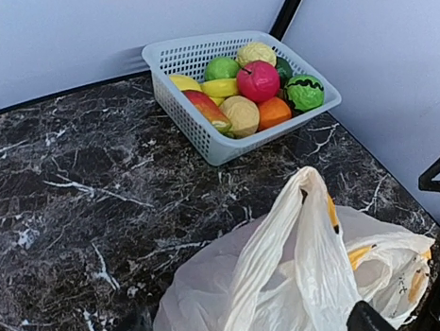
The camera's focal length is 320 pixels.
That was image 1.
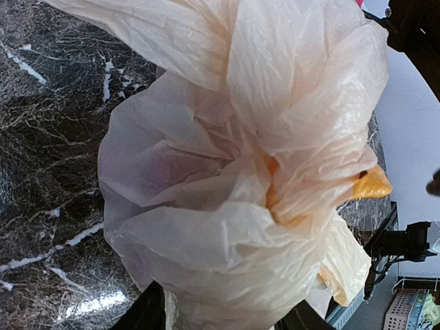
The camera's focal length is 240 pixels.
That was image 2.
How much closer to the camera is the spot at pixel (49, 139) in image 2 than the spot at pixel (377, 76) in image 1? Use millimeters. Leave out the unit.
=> 563
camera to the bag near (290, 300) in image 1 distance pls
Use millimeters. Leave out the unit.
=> 190
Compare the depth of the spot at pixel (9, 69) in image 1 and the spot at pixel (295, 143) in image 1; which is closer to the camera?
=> spot at pixel (9, 69) in image 1
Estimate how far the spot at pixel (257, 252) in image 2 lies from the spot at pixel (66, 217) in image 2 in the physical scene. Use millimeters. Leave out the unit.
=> 154
